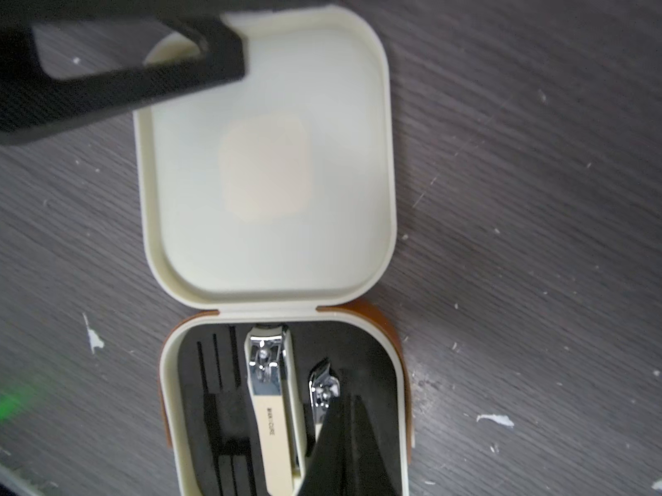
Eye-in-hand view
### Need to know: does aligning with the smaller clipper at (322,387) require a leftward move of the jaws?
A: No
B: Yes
B

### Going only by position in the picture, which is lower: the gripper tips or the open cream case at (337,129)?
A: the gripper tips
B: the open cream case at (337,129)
A

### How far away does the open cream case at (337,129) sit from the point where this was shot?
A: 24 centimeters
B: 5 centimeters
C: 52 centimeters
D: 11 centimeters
D

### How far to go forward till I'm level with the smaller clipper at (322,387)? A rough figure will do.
2 centimeters

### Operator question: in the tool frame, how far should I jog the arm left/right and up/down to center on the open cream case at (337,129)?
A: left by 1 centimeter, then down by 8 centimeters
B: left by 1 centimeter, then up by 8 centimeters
B

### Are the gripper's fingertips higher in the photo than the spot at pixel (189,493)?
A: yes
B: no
A

